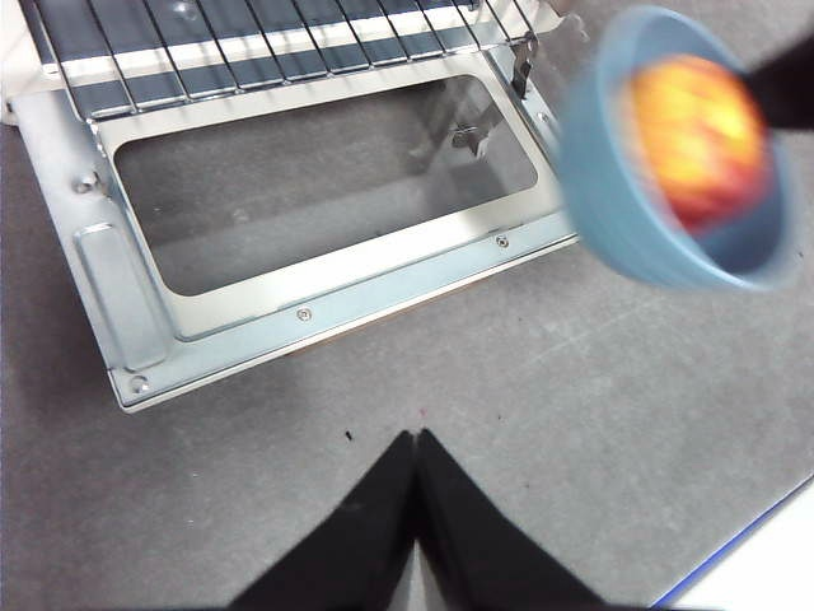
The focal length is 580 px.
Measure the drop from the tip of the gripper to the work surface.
186 mm
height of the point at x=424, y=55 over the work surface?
43 mm
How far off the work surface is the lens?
305 mm
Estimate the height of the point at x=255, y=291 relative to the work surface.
40 mm
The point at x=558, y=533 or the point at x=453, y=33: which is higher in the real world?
the point at x=453, y=33
